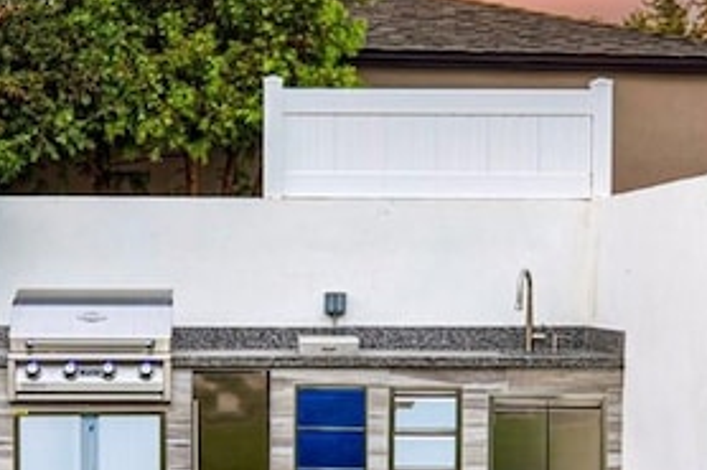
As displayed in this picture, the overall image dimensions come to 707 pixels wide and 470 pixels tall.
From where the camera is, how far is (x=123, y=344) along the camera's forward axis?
7181 millimetres

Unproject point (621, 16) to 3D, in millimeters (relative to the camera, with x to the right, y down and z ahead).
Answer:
(5491, -4492, 26525)

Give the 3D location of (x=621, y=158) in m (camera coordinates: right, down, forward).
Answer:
(2.41, -0.68, 11.56)

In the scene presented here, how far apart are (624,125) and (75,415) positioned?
6.35 m

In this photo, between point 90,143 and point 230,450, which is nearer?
point 230,450

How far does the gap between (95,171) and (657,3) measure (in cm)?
2154

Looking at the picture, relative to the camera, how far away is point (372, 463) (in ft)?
24.2

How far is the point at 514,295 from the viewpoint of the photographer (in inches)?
333

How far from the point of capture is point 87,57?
850 centimetres

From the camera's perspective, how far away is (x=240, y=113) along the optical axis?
8.84 meters

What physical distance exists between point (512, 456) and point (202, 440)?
6.09ft

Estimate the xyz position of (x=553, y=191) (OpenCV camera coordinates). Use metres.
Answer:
(1.35, -0.29, 8.63)

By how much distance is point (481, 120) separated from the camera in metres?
8.61

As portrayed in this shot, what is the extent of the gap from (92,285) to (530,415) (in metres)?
3.00

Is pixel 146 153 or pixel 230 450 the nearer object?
pixel 230 450

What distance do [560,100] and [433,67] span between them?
252 cm

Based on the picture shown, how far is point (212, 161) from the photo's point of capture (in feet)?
32.1

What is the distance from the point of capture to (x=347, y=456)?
7.35m

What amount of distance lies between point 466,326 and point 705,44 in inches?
203

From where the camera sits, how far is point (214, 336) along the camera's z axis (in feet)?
26.9
